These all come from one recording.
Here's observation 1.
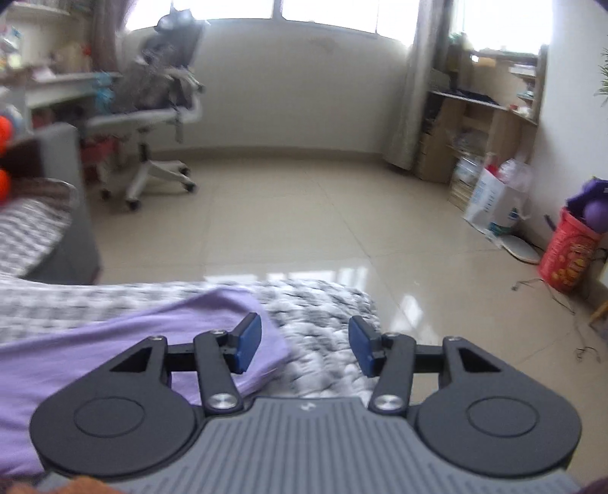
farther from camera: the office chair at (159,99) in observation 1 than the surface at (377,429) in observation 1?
Yes.

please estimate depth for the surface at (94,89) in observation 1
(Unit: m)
Estimated at 1.06 metres.

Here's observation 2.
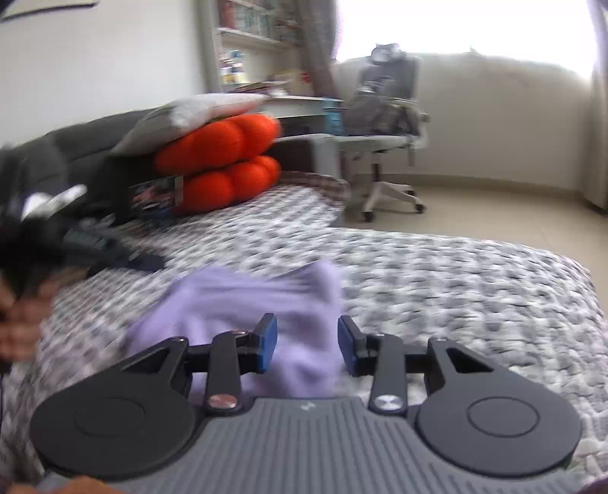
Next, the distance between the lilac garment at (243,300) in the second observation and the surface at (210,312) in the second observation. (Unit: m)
Looks like 0.03 metres.

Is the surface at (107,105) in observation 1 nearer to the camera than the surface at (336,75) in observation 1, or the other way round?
The surface at (107,105) in observation 1 is the nearer one.

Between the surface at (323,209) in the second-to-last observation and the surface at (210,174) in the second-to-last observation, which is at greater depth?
The surface at (210,174) in the second-to-last observation is farther.

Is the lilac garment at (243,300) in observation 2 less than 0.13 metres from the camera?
No.

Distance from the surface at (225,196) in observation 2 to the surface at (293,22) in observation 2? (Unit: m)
Straight line: 2.01 metres.

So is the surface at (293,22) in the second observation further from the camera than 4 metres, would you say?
No.

